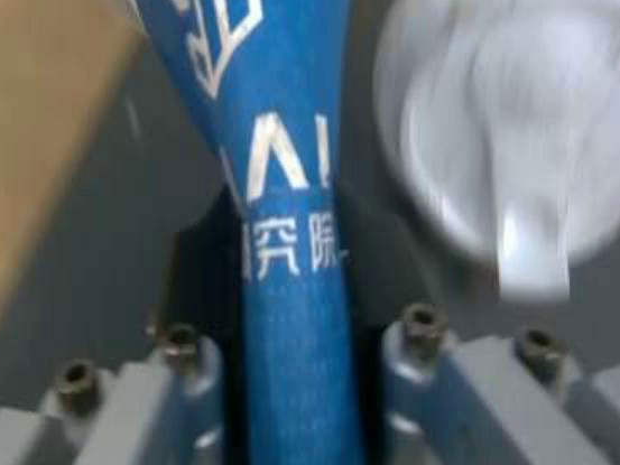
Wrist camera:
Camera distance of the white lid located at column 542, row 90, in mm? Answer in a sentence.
From where the picture was taken, the white lid located at column 542, row 90 is about 149 mm away.
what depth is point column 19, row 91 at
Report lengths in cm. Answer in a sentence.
Point column 19, row 91 sits 16.8 cm from the camera.
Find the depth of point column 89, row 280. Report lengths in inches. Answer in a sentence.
Point column 89, row 280 is at a depth of 5.9 in.
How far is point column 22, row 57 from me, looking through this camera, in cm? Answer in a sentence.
Measured from the camera, point column 22, row 57 is 17.3 cm away.
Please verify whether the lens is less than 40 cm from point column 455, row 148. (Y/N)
Y.
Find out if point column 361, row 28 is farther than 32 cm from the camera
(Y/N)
N.
